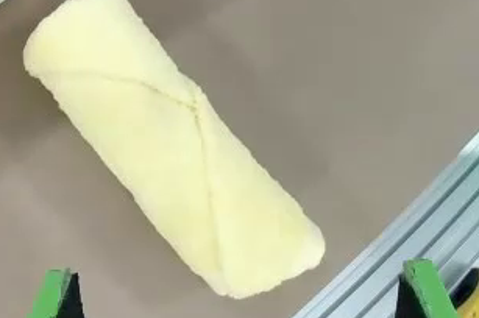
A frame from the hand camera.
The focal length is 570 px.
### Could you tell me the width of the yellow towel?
Approx. 2.8 inches

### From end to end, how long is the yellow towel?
Approx. 8.7 inches

